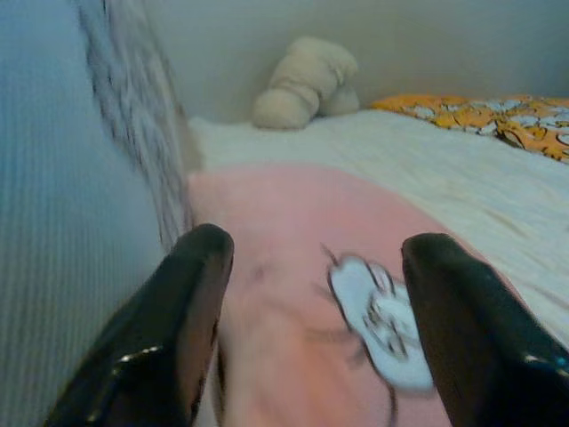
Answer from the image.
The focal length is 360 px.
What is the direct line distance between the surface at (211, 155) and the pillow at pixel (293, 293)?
Roughly 73.1 centimetres in a straight line.
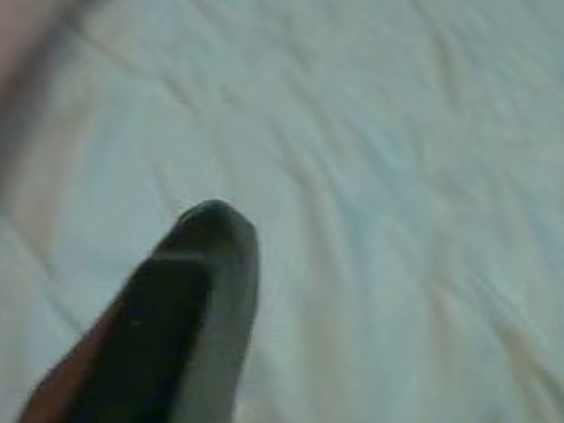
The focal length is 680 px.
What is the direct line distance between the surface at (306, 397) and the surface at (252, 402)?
Roughly 1.8 centimetres in a straight line.
